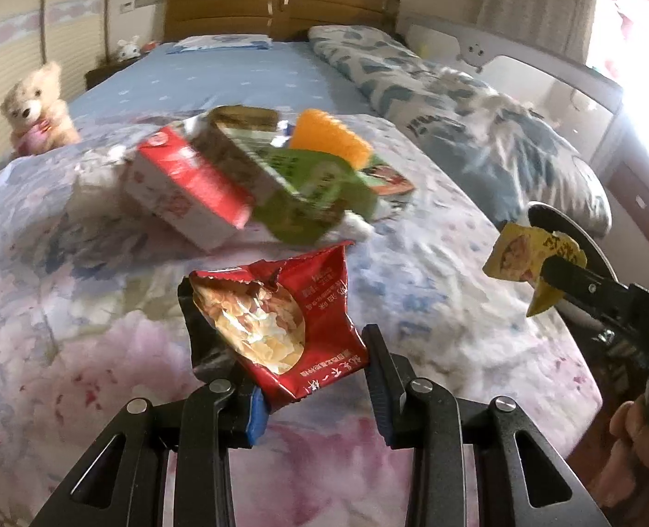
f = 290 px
Point to the torn red snack wrapper. Don't guess: give "not visible" if it isn't shown.
Answer: (282,313)
Find an orange foam sleeve. Give the pixel, then the depth in centimeters. Don't guess: give "not visible" if it isn't shown.
Answer: (328,137), 19.6 centimeters
Does pixel (369,478) lie beyond 20 centimeters of the camera? (Y/N)
Answer: N.
what is distance of the red-and-white carton to the camera
Don't guess: give "not visible" if it isn't shown.
Answer: Around 15.1 centimeters.
Give a pixel on a green pouch, and its distance along the optical axis in centimeters. Don't guess: give "not visible" if it isn't shown.
Answer: (306,192), 18.7 centimeters
